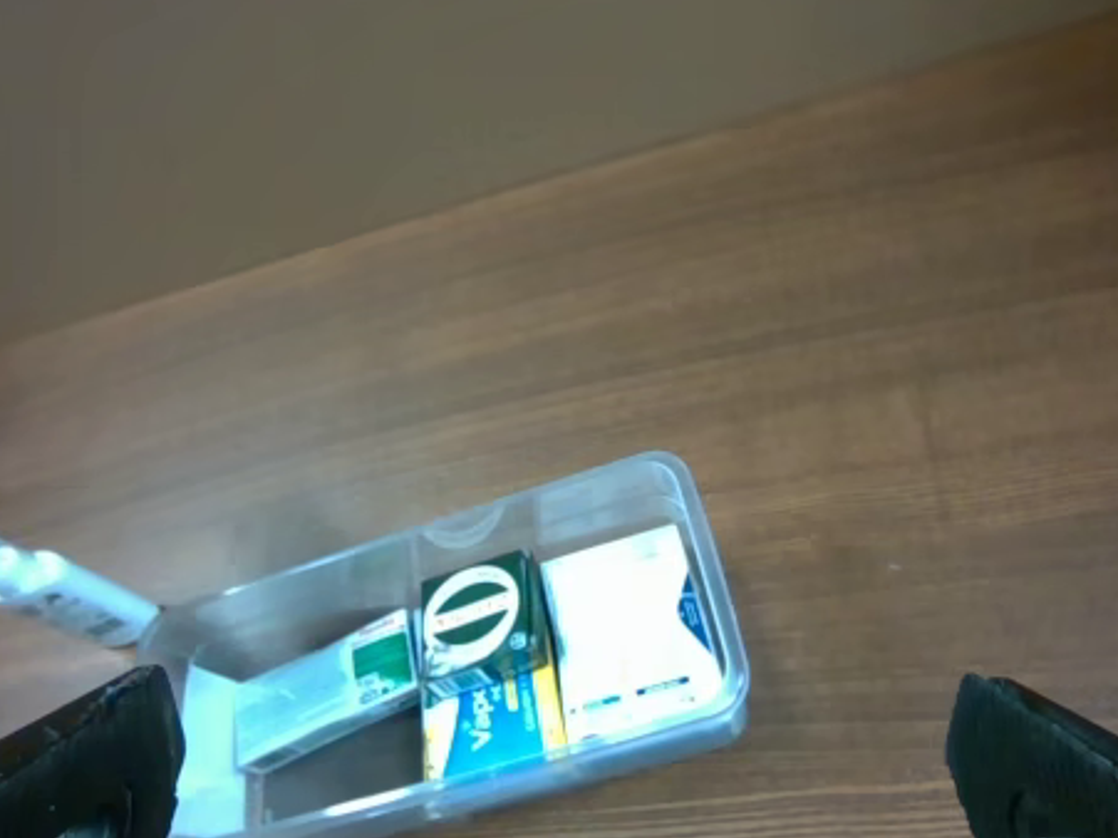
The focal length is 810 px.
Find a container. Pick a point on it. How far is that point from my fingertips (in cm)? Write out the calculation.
Where the fingertips would meet: pixel (583, 709), depth ≈ 9.5 cm
Container: pixel (375, 578), depth ≈ 47.2 cm
Forward = object depth − fingertip depth = 47.2 − 9.5 = 37.7 cm
Right of the fingertips ≈ -12.3 cm
Down from the fingertips ≈ 6.2 cm
Distance = √(forward² + right² + down²) = √(37.7² + (-12.3)² + 6.2²) = 40.1 cm
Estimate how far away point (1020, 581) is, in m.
0.408
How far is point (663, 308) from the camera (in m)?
0.584
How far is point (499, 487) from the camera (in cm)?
54.3
